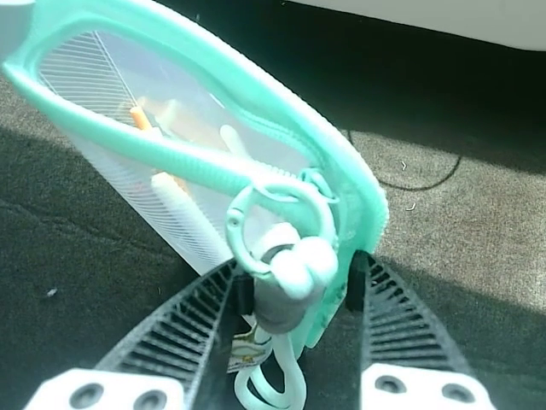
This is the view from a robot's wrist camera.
Input: Say whether pixel (398, 171) is located less than 50 cm from the camera that shot this.
a: No
b: Yes
Output: b: Yes
Input: Give me the depth of pixel (456, 111).
a: 21 cm
b: 34 cm
Output: b: 34 cm
Input: What's the z-distance of pixel (71, 313) from the camera?
a: 120 cm
b: 28 cm
c: 58 cm
d: 14 cm
Output: b: 28 cm
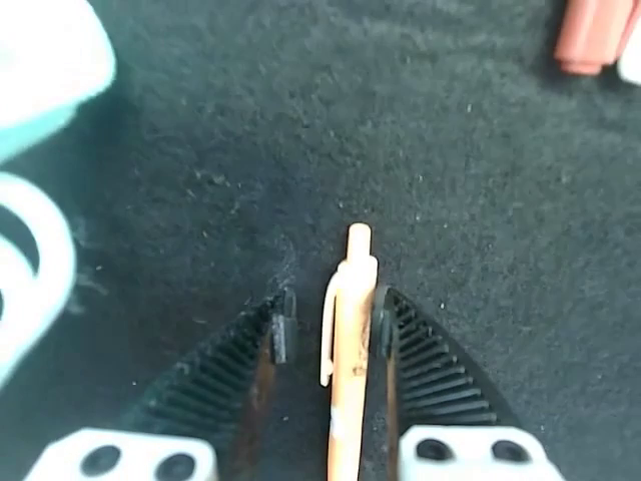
Input: Say whether pixel (242, 252) is located less than 30 cm from the camera that shot this.
a: Yes
b: No
Output: a: Yes
Input: Give me the depth of pixel (284, 82).
a: 11 cm
b: 3 cm
c: 6 cm
d: 1 cm
Output: a: 11 cm
Input: What's the z-distance of pixel (178, 300) from the camera?
a: 33 cm
b: 14 cm
c: 22 cm
d: 50 cm
Output: b: 14 cm
